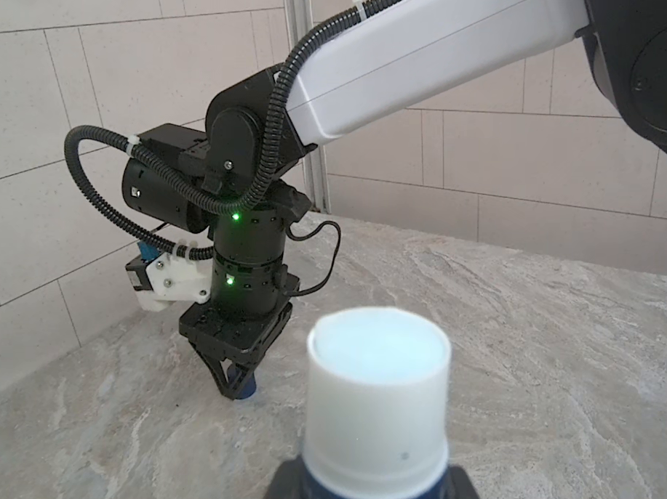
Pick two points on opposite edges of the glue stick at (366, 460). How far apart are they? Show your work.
Physical size ≈ 2.3 cm
Opposite edges: (303, 459), (447, 462)
Size in the image = √((447 - 303)² + (462 - 459)²) = 144 px
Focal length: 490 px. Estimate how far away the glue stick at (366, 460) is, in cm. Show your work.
Distance = focal length × physical size / size in the image = 490 × 2.3 / 144 = 7.8 cm
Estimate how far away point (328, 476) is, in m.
0.076
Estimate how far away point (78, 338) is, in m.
0.601
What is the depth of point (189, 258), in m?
0.409
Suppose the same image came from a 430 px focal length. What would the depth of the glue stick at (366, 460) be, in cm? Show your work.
Distance = focal length × physical size / size in the image = 430 × 2.3 / 144 = 6.9 cm
